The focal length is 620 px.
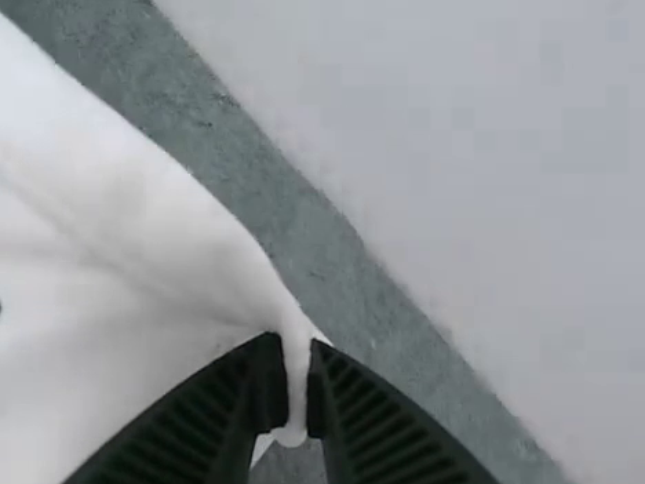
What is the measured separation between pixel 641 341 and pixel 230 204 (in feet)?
0.742

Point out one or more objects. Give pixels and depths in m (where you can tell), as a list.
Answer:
- pale wall [540, 90]: 0.248 m
- white shirt [59, 323]

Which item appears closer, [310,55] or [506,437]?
[310,55]

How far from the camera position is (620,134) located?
25.1 centimetres

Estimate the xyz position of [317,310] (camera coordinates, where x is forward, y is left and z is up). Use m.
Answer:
(0.296, 0.002, -0.033)

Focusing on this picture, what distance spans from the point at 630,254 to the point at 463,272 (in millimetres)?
80

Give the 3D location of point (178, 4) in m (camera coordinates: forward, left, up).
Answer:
(0.271, 0.062, 0.103)

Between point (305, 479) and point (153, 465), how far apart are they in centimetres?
18.8

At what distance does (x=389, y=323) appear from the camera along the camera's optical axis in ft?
1.099

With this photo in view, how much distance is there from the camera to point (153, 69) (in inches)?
10.29

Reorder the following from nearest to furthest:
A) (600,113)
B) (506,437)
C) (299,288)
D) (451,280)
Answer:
(600,113)
(299,288)
(451,280)
(506,437)

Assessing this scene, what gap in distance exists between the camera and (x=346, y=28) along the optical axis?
0.841ft

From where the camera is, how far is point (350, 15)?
0.252 metres

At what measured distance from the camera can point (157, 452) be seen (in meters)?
0.093

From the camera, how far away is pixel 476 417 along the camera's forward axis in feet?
1.225

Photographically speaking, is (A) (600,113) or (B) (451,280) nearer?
(A) (600,113)

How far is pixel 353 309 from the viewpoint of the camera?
316mm

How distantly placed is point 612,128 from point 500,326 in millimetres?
137
